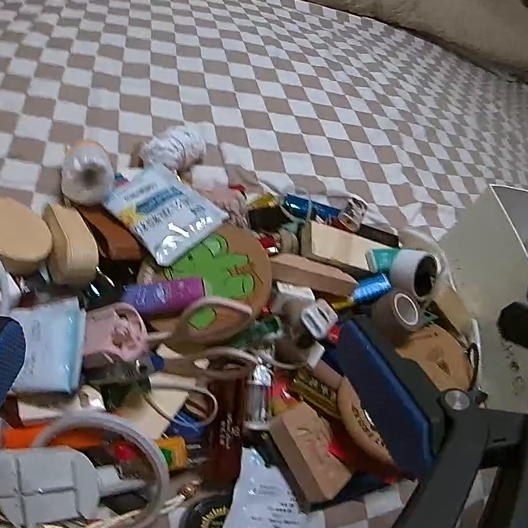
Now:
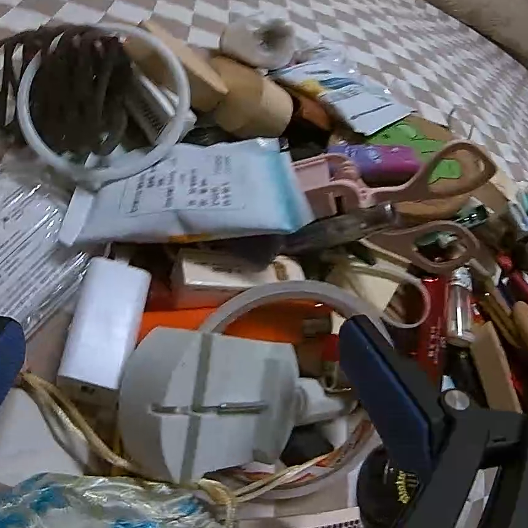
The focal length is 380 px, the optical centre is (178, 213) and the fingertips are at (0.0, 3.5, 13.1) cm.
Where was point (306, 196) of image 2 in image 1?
[82, 361]
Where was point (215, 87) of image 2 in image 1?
[31, 259]
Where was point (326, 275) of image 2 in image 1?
[126, 394]
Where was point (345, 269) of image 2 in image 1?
[141, 387]
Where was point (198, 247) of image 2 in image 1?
[24, 396]
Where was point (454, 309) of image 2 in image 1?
[250, 402]
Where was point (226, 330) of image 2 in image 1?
[49, 443]
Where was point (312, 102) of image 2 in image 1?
[126, 235]
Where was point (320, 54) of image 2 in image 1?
[154, 156]
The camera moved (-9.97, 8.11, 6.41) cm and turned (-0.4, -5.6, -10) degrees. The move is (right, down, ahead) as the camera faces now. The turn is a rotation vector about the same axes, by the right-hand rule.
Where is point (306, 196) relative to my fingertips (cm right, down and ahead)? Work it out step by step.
Match in image 1: (82, 361)
Lens distortion: too large to triangulate
Depth by eye ≈ 14.9 cm
Right of the camera ≈ 5.2 cm
Down from the camera ≈ -0.7 cm
Offset = (right, down, depth) − fingertips = (5.2, -0.7, 14.9) − (0.0, 3.5, 13.1) = (5.2, -4.2, 1.8) cm
Between the fingers? no
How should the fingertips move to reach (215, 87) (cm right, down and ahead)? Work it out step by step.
Match in image 1: (31, 259)
Lens distortion: too large to triangulate
Depth by eye ≈ 19.4 cm
Right of the camera ≈ 2.0 cm
Down from the camera ≈ -6.7 cm
Offset = (right, down, depth) − fingertips = (2.0, -6.7, 19.4) − (0.0, 3.5, 13.1) = (2.0, -10.2, 6.3) cm
Between the fingers? no
